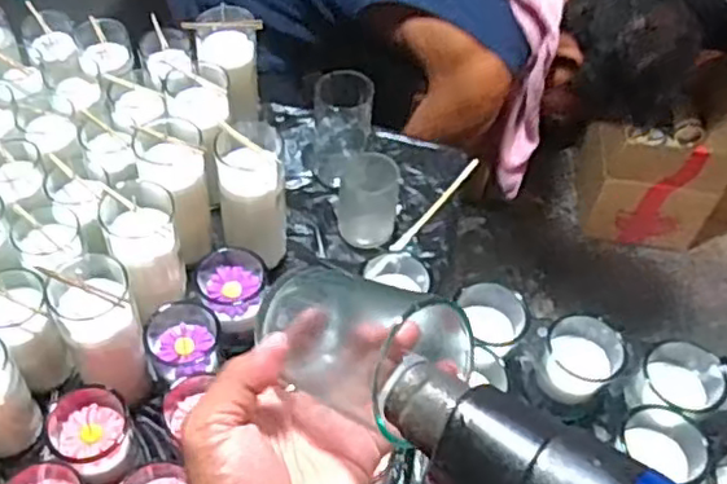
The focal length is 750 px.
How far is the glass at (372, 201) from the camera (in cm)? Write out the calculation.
Opposite edges: (377, 152), (359, 248)
Physical span ≈ 11.6 cm
Apparent span = √((377 − 359)² + (248 − 152)²) = 98 px
Distance from the camera = focal length × physical span ÷ apparent span = 750 × 11.6 ÷ 98 = 88.8 cm
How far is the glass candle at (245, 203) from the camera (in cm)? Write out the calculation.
Opposite edges: (253, 120), (269, 269)
Physical span ≈ 16.1 cm
Apparent span = √((269 − 253)² + (269 − 120)²) = 150 px
Distance from the camera = focal length × physical span ÷ apparent span = 750 × 16.1 ÷ 150 = 80.5 cm
